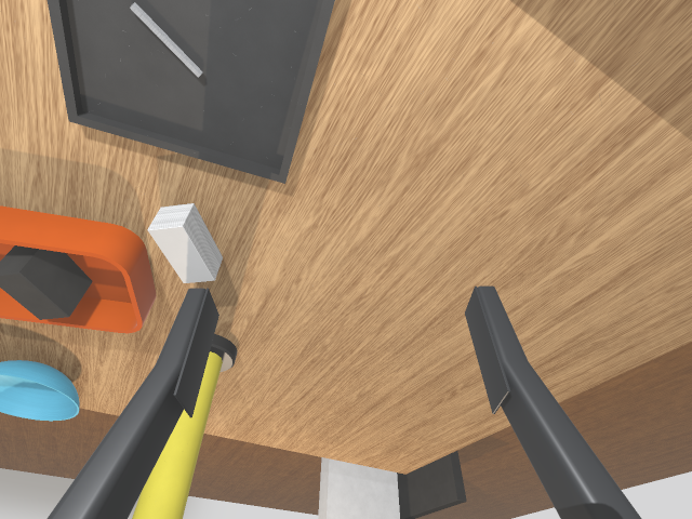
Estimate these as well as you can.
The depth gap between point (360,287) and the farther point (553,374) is 151 mm.
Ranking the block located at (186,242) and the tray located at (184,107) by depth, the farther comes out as the block.
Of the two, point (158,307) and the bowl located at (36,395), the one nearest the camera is point (158,307).
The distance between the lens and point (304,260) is 470 mm.
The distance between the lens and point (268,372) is 666 mm.
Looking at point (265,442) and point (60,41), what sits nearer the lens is point (60,41).
